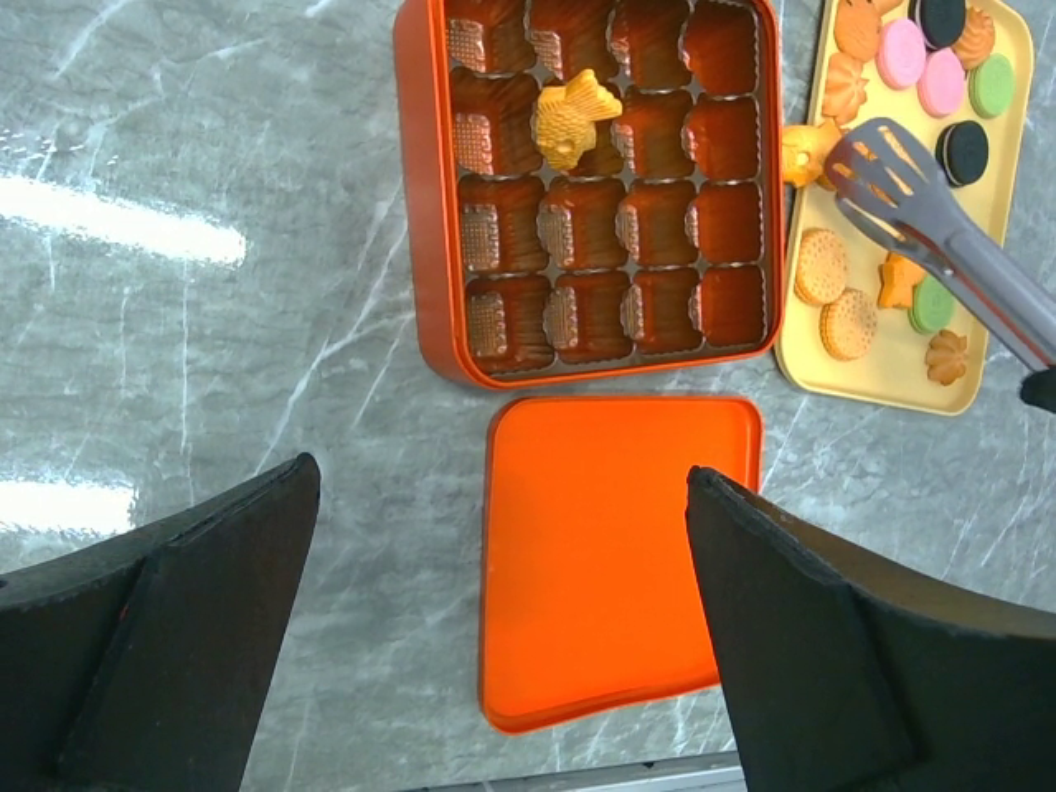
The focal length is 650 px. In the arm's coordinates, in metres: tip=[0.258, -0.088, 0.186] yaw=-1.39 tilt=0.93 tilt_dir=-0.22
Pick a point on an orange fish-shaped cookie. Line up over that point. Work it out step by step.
Orange fish-shaped cookie: pixel (570, 108)
Where the gripper would land: (345, 417)
Offset right in the image ≈ 0.090 m
Offset up in the image ≈ 0.142 m
Image right, in the arm's axes = (cos(yaw), sin(yaw)) = (cos(-1.39), sin(-1.39)) = (0.180, -0.984)
Image up, in the arm's axes = (-sin(yaw), cos(yaw)) = (0.984, 0.180)
Move = offset right × image right + offset up × image up = 0.090 × (0.180, -0.984) + 0.142 × (0.984, 0.180) = (0.156, -0.063) m
Target = tip + move = (0.258, -0.088) + (0.156, -0.063) = (0.414, -0.151) m
Distance to move = √(0.156² + (-0.063)²) = 0.168 m
Lined up already (within 0.02 m)? 0.168 ≥ 0.02, so no
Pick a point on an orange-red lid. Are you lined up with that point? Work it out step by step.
Orange-red lid: pixel (591, 614)
Where the gripper would land: (345, 417)
Offset right in the image ≈ 0.139 m
Offset up in the image ≈ -0.119 m
Image right, in the arm's axes = (cos(yaw), sin(yaw)) = (cos(-1.39), sin(-1.39)) = (0.180, -0.984)
Image up, in the arm's axes = (-sin(yaw), cos(yaw)) = (0.984, 0.180)
Move = offset right × image right + offset up × image up = 0.139 × (0.180, -0.984) + (-0.119) × (0.984, 0.180) = (-0.092, -0.158) m
Target = tip + move = (0.258, -0.088) + (-0.092, -0.158) = (0.166, -0.246) m
Distance to move = √((-0.092)² + (-0.158)²) = 0.183 m
Lined up (within 0.02 m)? 0.183 ≥ 0.02, so no
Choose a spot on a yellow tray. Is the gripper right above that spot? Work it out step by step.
Yellow tray: pixel (888, 375)
Where the gripper would land: (345, 417)
Offset right in the image ≈ 0.389 m
Offset up in the image ≈ 0.020 m
Image right, in the arm's axes = (cos(yaw), sin(yaw)) = (cos(-1.39), sin(-1.39)) = (0.180, -0.984)
Image up, in the arm's axes = (-sin(yaw), cos(yaw)) = (0.984, 0.180)
Move = offset right × image right + offset up × image up = 0.389 × (0.180, -0.984) + 0.020 × (0.984, 0.180) = (0.090, -0.379) m
Target = tip + move = (0.258, -0.088) + (0.090, -0.379) = (0.348, -0.467) m
Distance to move = √(0.090² + (-0.379)²) = 0.390 m
Lined up (within 0.02 m)? 0.390 ≥ 0.02, so no
